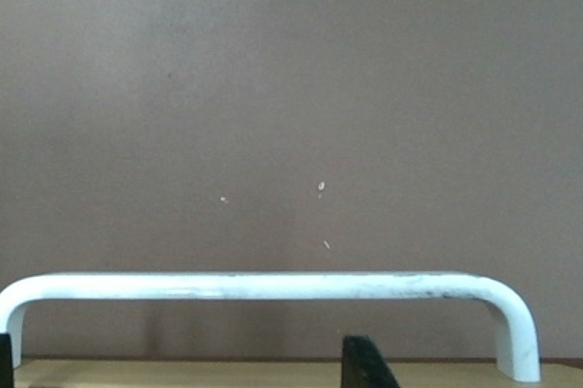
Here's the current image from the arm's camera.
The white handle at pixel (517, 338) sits 0.11 m from the gripper's fingertips.
